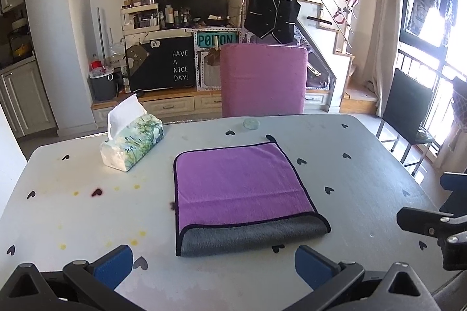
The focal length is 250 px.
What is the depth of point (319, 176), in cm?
57.9
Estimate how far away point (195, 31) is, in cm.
174.0
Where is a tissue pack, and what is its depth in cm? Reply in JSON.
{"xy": [138, 138], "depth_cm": 59.6}
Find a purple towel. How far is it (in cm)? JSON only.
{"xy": [240, 197], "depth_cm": 52.7}
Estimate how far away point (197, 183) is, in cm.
55.8
